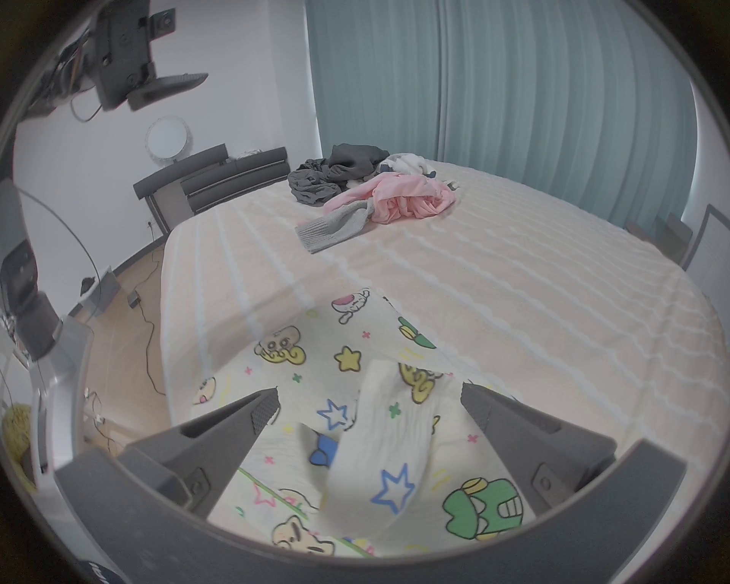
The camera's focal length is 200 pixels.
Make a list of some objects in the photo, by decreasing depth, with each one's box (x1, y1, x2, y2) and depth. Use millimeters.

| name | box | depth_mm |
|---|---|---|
| dark gray garment | [288, 159, 341, 205] | 538 |
| white garment | [377, 153, 436, 178] | 498 |
| dark gray garment | [326, 143, 389, 182] | 475 |
| dark gray garment | [295, 198, 374, 253] | 399 |
| pink garment | [323, 172, 455, 224] | 384 |

